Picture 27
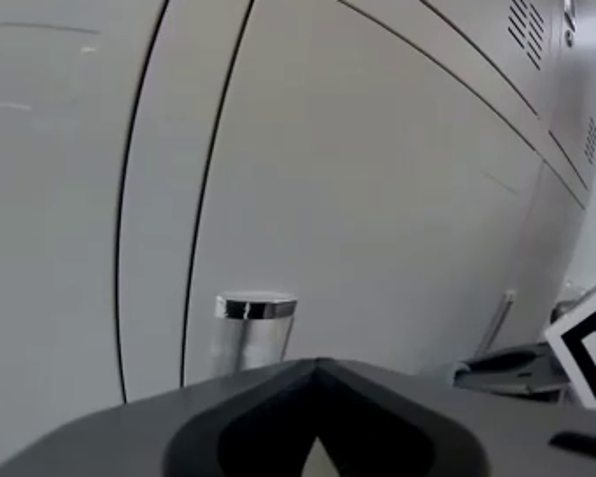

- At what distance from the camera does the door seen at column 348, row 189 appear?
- 127 millimetres
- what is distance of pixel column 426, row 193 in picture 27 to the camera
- 148 millimetres
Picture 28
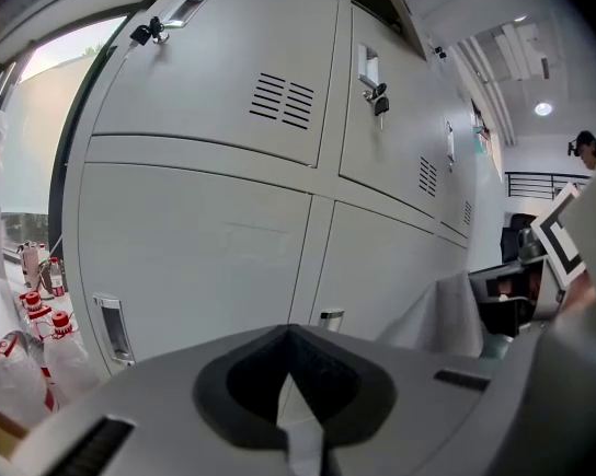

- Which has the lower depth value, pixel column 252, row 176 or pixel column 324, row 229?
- Pixel column 252, row 176
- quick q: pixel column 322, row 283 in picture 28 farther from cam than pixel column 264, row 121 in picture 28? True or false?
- True
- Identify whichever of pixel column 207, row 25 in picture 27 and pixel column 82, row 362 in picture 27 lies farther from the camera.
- Pixel column 82, row 362 in picture 27
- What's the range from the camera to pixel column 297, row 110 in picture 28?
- 163 millimetres
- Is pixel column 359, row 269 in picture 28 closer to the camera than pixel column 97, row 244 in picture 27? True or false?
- False
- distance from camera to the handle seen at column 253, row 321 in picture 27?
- 130 millimetres
